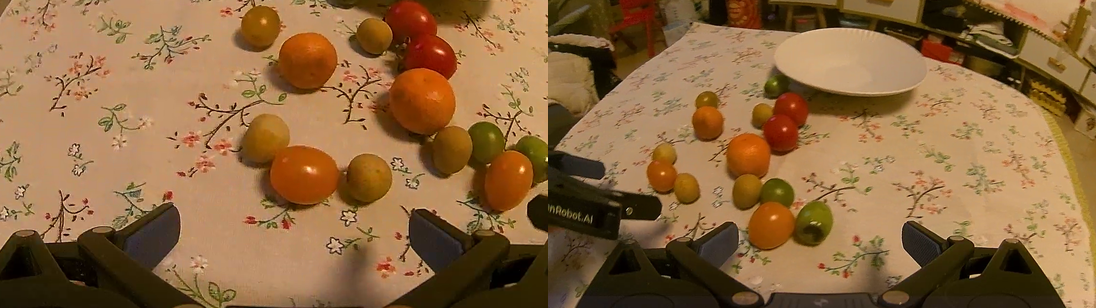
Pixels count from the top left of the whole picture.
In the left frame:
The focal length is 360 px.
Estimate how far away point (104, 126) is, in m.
0.204
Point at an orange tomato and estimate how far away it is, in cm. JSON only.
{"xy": [304, 175], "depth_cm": 17.7}
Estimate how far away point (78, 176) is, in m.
0.183
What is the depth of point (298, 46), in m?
0.214
